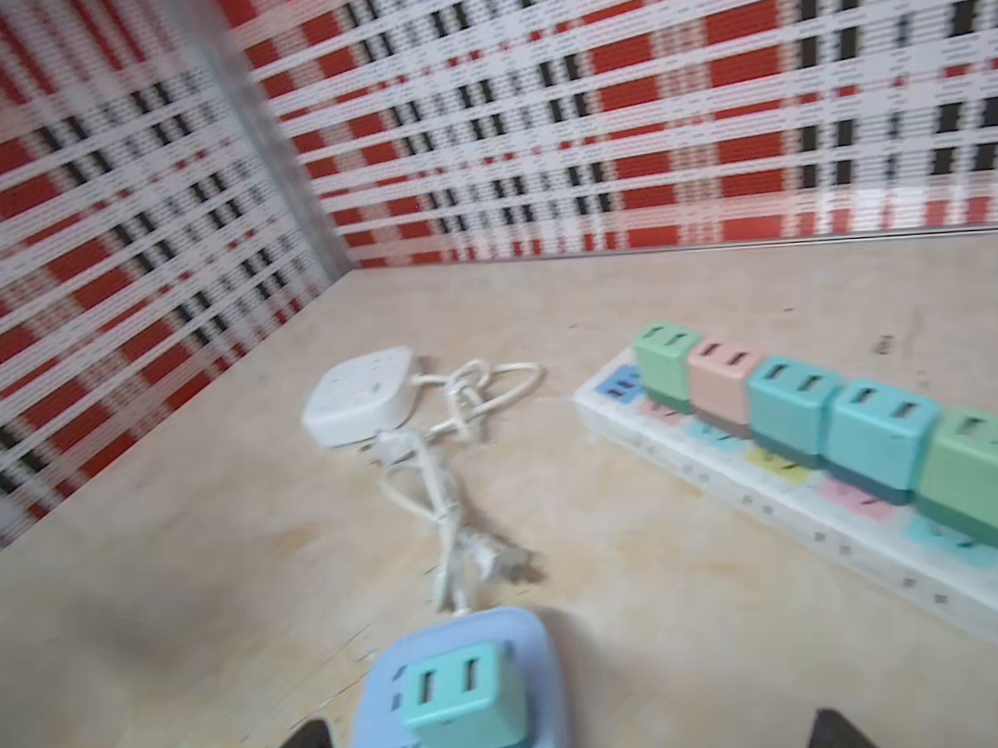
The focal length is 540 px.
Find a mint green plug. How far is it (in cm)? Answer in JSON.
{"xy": [988, 471], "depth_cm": 21.3}
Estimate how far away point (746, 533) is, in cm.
31.0
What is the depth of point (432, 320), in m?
0.631
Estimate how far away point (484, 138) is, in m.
0.661
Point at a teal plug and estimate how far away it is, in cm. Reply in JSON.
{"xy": [794, 387], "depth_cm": 26.9}
